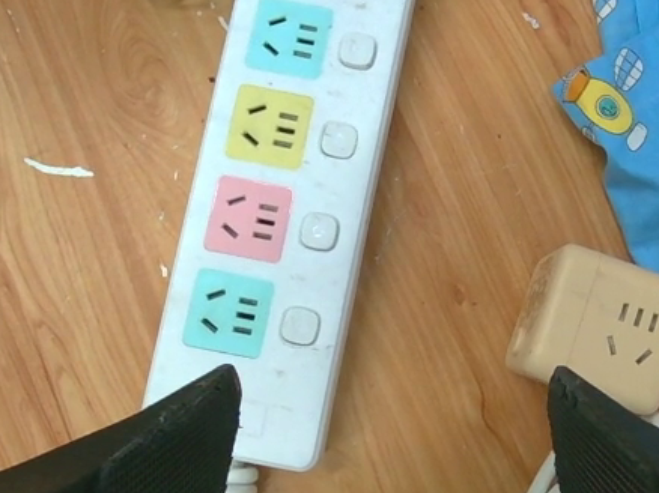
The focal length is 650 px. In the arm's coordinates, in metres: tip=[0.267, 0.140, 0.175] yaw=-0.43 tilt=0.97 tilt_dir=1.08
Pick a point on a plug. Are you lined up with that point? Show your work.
Plug: at (604, 316)
Where the gripper would land if lowered straight down: (378, 371)
Offset right in the image ≈ 0.088 m
Offset up in the image ≈ 0.023 m
Image right, in the arm's axes = (cos(yaw), sin(yaw)) = (cos(-0.43), sin(-0.43)) = (0.909, -0.417)
Image up, in the arm's axes = (-sin(yaw), cos(yaw)) = (0.417, 0.909)
Move = offset right × image right + offset up × image up = 0.088 × (0.909, -0.417) + 0.023 × (0.417, 0.909) = (0.090, -0.016) m
New position = tip + move = (0.267, 0.140) + (0.090, -0.016) = (0.357, 0.124) m
Length of the move = √(0.090² + (-0.016)²) = 0.091 m
Lined up (within 0.02 m)? 0.091 ≥ 0.02, so no
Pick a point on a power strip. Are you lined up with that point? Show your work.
Power strip: at (262, 284)
Where the gripper would land if lowered straight down: (378, 371)
Offset right in the image ≈ -0.051 m
Offset up in the image ≈ 0.038 m
Image right, in the arm's axes = (cos(yaw), sin(yaw)) = (cos(-0.43), sin(-0.43)) = (0.909, -0.417)
Image up, in the arm's axes = (-sin(yaw), cos(yaw)) = (0.417, 0.909)
Move = offset right × image right + offset up × image up = -0.051 × (0.909, -0.417) + 0.038 × (0.417, 0.909) = (-0.031, 0.056) m
New position = tip + move = (0.267, 0.140) + (-0.031, 0.056) = (0.236, 0.196) m
Length of the move = √((-0.031)² + 0.056²) = 0.064 m
Lined up (within 0.02 m)? 0.064 ≥ 0.02, so no
